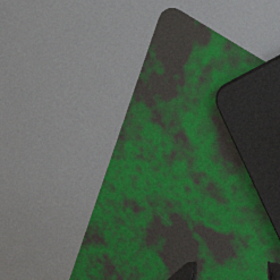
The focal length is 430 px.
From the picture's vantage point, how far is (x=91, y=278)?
0.36 metres

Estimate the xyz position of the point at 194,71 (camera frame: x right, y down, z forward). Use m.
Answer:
(0.033, -0.040, 0.257)

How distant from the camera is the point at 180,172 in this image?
281 mm

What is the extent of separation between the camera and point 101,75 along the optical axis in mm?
301

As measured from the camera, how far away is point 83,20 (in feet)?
0.98

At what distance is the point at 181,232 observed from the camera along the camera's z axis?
294 millimetres

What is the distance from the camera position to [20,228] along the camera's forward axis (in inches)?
15.79

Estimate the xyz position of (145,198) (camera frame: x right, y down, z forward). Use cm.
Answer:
(0.4, 4.2, 30.5)

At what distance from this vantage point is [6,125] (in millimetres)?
372

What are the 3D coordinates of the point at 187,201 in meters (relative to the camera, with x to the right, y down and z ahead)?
(0.032, 0.041, 0.284)

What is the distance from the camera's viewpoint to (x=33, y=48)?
33.1 centimetres

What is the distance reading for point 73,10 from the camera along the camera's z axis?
11.84 inches
